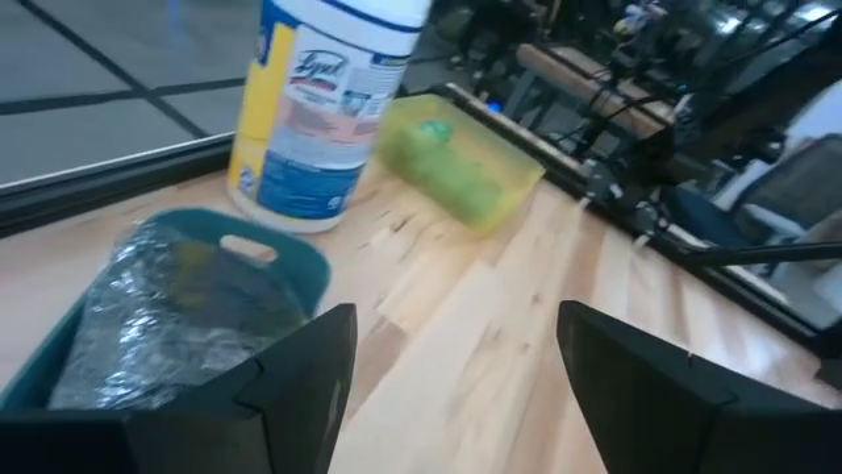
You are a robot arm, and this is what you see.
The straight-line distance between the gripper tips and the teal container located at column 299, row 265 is 0.181 m.
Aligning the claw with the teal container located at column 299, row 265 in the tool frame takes 0.089 m to the left and 0.050 m down.
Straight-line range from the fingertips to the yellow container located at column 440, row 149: 0.382 m.
